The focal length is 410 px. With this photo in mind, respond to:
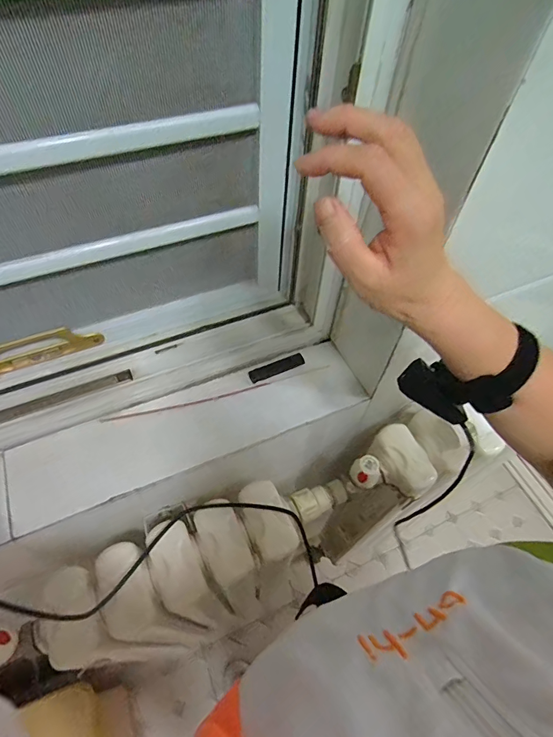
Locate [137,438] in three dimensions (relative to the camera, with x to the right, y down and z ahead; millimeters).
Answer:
(-179, 90, 530)

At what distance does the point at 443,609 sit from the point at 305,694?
0.097m

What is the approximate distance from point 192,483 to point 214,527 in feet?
0.331

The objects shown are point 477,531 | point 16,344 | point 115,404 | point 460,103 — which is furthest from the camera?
point 477,531

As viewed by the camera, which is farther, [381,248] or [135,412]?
[135,412]

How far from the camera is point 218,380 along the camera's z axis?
571mm

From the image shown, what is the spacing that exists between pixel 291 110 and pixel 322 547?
0.989 metres

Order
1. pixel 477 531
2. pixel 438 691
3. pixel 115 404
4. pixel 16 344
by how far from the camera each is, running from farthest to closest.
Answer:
pixel 477 531 → pixel 115 404 → pixel 16 344 → pixel 438 691

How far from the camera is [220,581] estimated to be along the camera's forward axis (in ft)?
1.563

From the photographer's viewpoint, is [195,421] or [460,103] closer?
[460,103]

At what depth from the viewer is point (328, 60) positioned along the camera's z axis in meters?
0.351

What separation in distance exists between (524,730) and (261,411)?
1.374 ft

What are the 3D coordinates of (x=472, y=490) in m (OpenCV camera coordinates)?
(0.686, 0.428, 1.442)

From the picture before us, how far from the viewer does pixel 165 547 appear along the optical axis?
484mm

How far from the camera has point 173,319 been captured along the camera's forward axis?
55.0 cm

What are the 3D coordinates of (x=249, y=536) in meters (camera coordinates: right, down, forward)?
(-0.033, 0.206, 0.504)

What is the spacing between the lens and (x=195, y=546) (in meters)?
0.495

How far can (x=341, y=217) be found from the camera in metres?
0.241

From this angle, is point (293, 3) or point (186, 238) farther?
point (186, 238)

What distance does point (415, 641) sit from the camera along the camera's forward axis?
0.794ft

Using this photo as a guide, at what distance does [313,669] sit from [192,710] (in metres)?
1.185

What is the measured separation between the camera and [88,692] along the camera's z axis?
2.406ft

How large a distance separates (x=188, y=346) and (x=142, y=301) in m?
0.084
